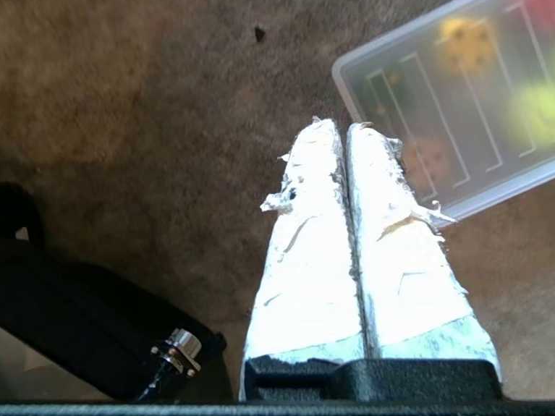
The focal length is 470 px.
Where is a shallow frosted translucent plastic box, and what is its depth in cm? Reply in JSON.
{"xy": [520, 82], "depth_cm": 42.9}
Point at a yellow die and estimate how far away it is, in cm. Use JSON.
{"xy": [465, 46], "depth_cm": 42.0}
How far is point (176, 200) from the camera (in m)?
0.515
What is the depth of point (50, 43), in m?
0.480
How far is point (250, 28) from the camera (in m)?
0.474
